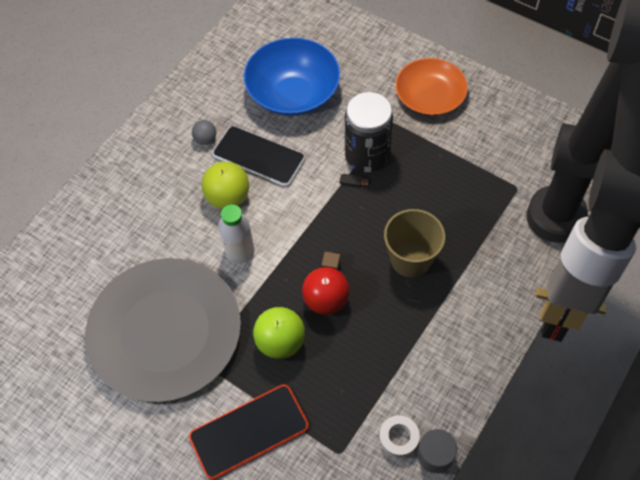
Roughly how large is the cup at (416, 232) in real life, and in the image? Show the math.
True span ≈ 10.0 cm
Edge pixels: (393, 267), (429, 213)
Span in pixels = √((429 − 393)² + (267 − 213)²) = 65 px
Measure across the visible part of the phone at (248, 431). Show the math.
True span ≈ 15.7 cm
Edge pixels: (198, 456), (298, 407)
Span in pixels = √((298 − 198)² + (456 − 407)²) = 111 px
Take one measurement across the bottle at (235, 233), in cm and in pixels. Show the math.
True span ≈ 4.5 cm
Edge pixels: (221, 237), (250, 230)
Span in pixels = √((250 − 221)² + (237 − 230)²) = 30 px
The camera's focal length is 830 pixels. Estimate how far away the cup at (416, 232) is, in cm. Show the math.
Distance from the camera = focal length × true span / span in pixels = 830 × 10.0 / 65 = 127.7 cm
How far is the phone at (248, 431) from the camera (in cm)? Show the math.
Distance from the camera = focal length × true span / span in pixels = 830 × 15.7 / 111 = 117.4 cm
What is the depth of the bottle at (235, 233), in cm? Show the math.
Distance from the camera = focal length × true span / span in pixels = 830 × 4.5 / 30 = 124.5 cm
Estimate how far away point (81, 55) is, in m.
2.392
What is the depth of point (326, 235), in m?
1.358
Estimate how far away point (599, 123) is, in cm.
102.9
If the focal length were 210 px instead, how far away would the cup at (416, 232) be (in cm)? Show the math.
Distance from the camera = focal length × true span / span in pixels = 210 × 10.0 / 65 = 32.3 cm
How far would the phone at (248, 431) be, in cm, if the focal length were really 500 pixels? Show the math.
Distance from the camera = focal length × true span / span in pixels = 500 × 15.7 / 111 = 70.7 cm
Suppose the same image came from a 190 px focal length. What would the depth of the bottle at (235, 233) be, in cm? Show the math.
Distance from the camera = focal length × true span / span in pixels = 190 × 4.5 / 30 = 28.5 cm
